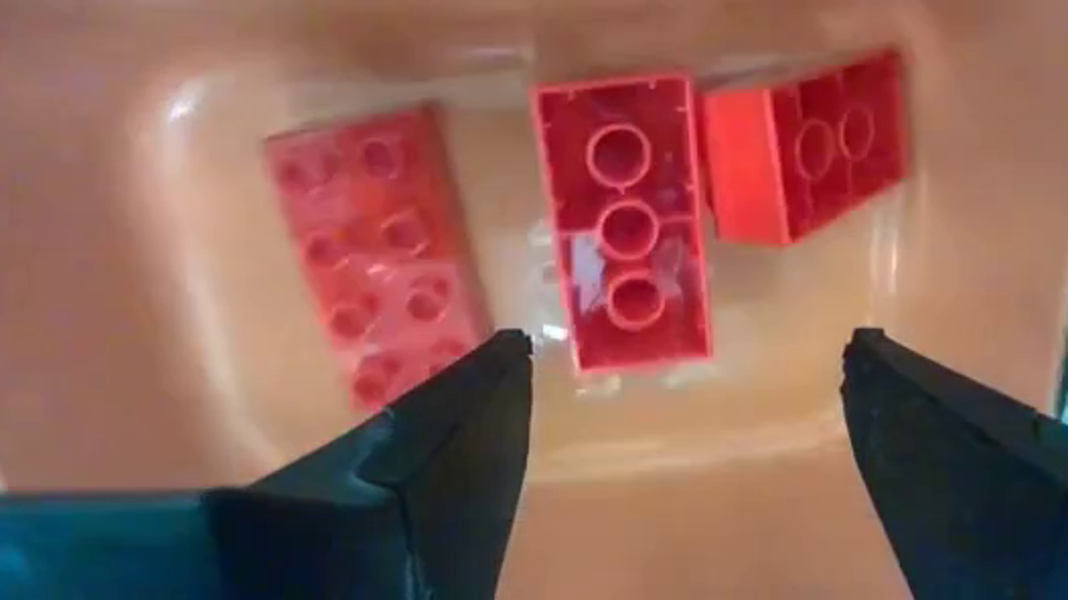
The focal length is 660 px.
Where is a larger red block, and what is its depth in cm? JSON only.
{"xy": [361, 173], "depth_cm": 14.3}
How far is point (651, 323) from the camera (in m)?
0.145
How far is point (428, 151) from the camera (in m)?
0.145
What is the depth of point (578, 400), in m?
0.173
